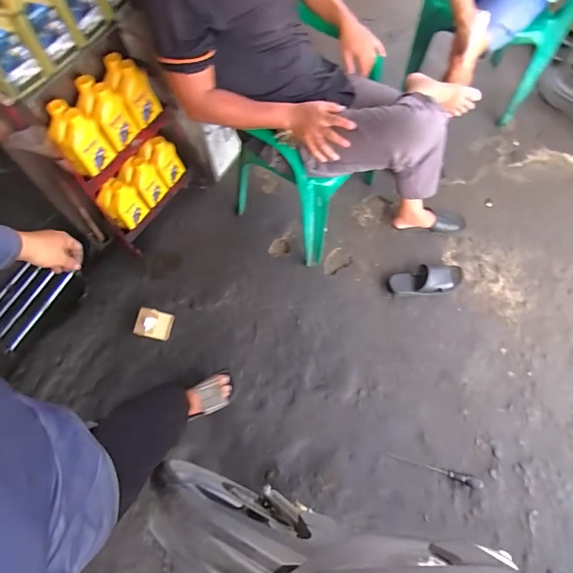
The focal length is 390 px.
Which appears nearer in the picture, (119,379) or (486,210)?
(119,379)

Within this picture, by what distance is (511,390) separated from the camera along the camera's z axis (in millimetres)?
1341

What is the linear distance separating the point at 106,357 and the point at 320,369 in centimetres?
76.9

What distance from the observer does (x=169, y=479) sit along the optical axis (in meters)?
0.851

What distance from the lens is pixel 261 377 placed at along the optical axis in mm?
1379

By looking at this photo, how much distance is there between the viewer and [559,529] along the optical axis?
3.818 ft

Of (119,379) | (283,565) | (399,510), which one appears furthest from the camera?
(119,379)

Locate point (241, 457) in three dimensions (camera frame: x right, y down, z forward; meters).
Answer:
(-0.146, 0.559, 1.288)

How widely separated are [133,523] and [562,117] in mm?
2341

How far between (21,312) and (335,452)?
1.302 metres

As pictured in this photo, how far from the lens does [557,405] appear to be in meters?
1.318

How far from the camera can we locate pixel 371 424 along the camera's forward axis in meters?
1.323

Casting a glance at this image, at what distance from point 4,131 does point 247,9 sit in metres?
0.717

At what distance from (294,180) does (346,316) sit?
0.546 meters

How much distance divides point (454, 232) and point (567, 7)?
2.739ft

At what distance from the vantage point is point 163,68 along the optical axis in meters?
0.904

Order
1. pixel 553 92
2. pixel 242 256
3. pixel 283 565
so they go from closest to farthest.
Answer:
pixel 283 565
pixel 242 256
pixel 553 92

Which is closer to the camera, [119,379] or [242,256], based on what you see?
[119,379]

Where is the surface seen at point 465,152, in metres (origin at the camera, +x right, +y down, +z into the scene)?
(0.800, -0.600, 1.759)

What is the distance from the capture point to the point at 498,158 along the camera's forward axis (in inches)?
67.77

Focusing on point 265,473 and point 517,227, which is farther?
point 517,227

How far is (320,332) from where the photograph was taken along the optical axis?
143.3cm

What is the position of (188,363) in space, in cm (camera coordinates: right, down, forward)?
(-35.8, 28.1, 143.7)
